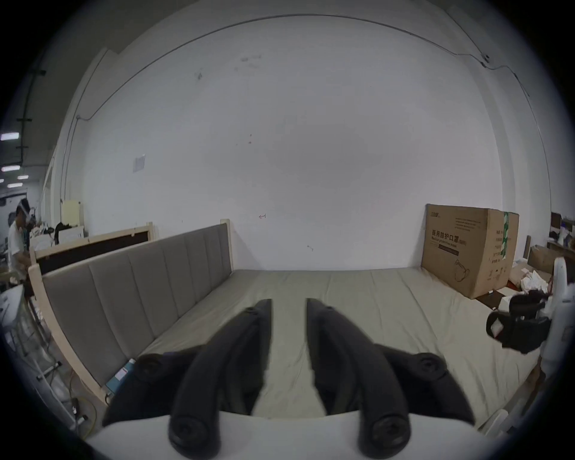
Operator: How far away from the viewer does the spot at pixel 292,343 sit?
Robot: 0.505 m
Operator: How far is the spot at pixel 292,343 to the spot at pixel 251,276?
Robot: 0.659 m
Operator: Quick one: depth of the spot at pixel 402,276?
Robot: 0.953 m
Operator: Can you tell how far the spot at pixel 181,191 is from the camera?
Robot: 1.247 m
